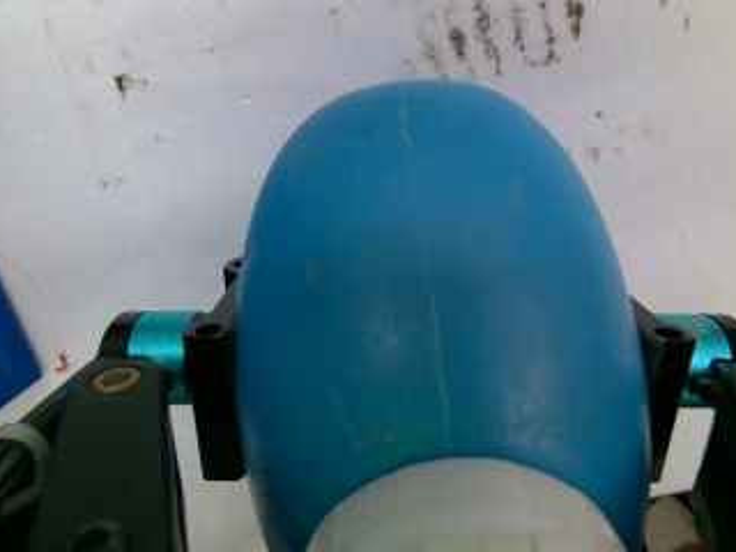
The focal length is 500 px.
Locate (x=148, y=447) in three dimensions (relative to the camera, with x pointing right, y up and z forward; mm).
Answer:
(-27, -21, 61)

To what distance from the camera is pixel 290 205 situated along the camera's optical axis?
76mm

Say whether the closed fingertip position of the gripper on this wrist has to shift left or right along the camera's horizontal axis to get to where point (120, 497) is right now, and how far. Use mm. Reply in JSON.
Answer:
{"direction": "left", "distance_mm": 37}

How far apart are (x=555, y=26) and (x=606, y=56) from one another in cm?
2.3

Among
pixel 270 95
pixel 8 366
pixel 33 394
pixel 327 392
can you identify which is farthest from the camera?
pixel 33 394

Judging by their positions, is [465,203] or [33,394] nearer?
[465,203]

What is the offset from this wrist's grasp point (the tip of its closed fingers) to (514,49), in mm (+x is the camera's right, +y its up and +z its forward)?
(46, 95, 79)

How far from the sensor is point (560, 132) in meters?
0.201

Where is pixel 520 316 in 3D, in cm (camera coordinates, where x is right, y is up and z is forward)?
(2.0, -0.5, 6.6)

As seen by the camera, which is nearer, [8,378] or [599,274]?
[599,274]

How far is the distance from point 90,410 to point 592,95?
0.202 m

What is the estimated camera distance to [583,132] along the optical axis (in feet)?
0.660

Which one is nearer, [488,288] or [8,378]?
[488,288]

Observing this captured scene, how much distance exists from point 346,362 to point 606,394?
3.5 cm

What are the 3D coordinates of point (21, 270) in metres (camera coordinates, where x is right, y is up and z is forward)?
(-0.157, 0.003, 0.225)

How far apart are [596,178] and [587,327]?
160 millimetres

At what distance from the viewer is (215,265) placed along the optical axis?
22.3cm

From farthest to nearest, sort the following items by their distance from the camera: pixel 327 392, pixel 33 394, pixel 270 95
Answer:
pixel 33 394
pixel 270 95
pixel 327 392

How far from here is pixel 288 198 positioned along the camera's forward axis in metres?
0.076

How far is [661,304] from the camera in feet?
0.733

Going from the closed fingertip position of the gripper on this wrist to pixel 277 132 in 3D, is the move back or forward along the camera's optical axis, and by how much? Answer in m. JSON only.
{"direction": "forward", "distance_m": 0.091}

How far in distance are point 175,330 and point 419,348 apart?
0.160 feet

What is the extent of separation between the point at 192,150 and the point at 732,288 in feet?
0.798

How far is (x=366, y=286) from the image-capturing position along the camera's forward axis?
2.65 inches

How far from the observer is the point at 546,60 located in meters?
0.193

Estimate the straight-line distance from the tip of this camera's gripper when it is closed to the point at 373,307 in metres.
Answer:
0.048

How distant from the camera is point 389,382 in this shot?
2.49 inches
